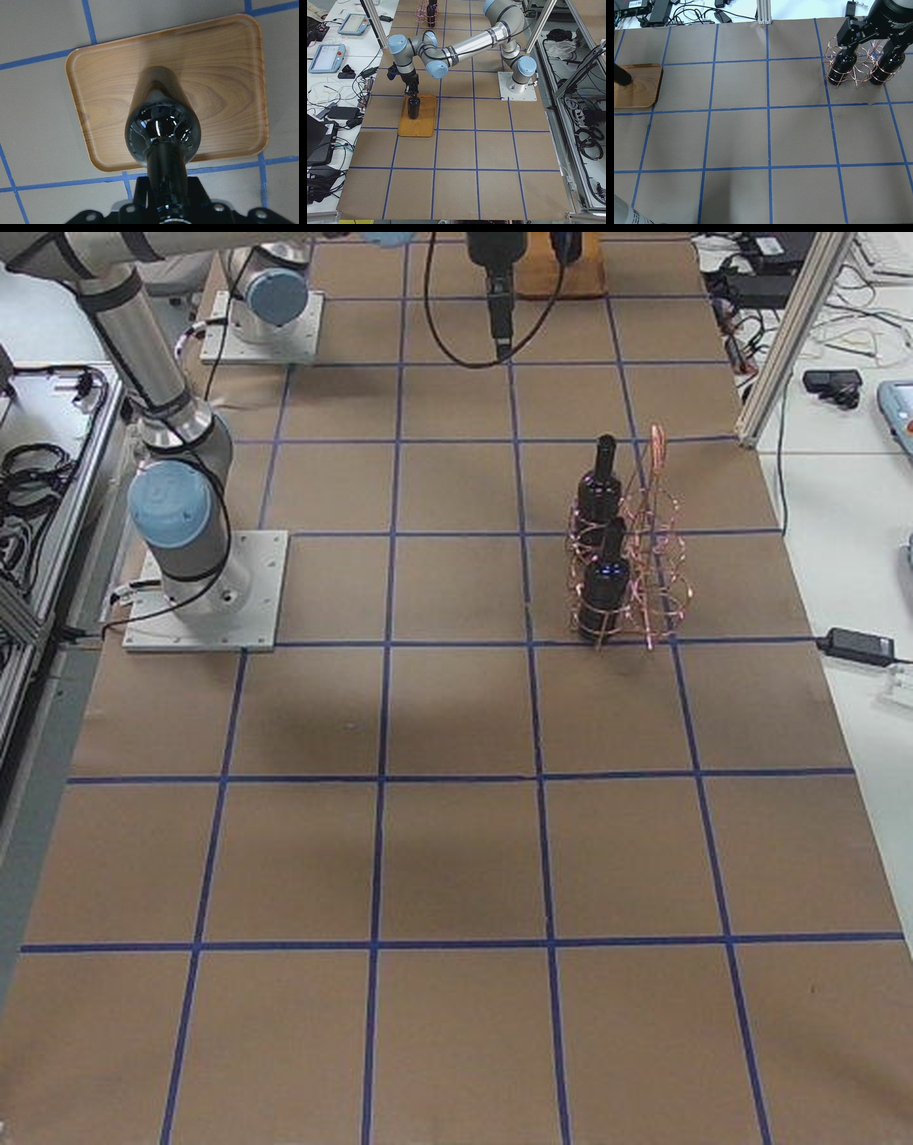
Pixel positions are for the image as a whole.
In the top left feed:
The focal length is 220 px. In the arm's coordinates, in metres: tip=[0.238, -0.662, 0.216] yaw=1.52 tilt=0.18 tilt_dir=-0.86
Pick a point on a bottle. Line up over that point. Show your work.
Bottle: at (161, 126)
Spot straight below the gripper: (174, 117)
Gap right in the image ~ -0.007 m
Gap up in the image ~ 0.042 m, after correcting for the viewing angle (in raw pixels, the point is below the landing spot)
Image right, in the arm's axes = (cos(yaw), sin(yaw)) = (cos(1.52), sin(1.52)) = (0.051, 0.999)
Image up, in the arm's axes = (-sin(yaw), cos(yaw)) = (-0.999, 0.051)
Move = gap right * image right + gap up * image up = -0.007 * (0.051, 0.999) + 0.042 * (-0.999, 0.051) = (-0.042, -0.005) m
Goal = tip + move = (0.238, -0.662) + (-0.042, -0.005) = (0.196, -0.667) m
Distance to move = sqrt((-0.042)**2 + (-0.005)**2) = 0.042 m
Lined up already (within 0.02 m)? 0.042 >= 0.02, so no
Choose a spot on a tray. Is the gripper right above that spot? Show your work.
Tray: at (224, 70)
Spot straight below the gripper: (174, 117)
Gap right in the image ~ 0.077 m
Gap up in the image ~ 0.079 m
Image right, in the arm's axes = (cos(yaw), sin(yaw)) = (cos(1.52), sin(1.52)) = (0.051, 0.999)
Image up, in the arm's axes = (-sin(yaw), cos(yaw)) = (-0.999, 0.051)
Move = gap right * image right + gap up * image up = 0.077 * (0.051, 0.999) + 0.079 * (-0.999, 0.051) = (-0.075, 0.081) m
Goal = tip + move = (0.238, -0.662) + (-0.075, 0.081) = (0.163, -0.581) m
Distance to move = sqrt((-0.075)**2 + 0.081**2) = 0.110 m
Lined up (within 0.02 m)? 0.110 >= 0.02, so no
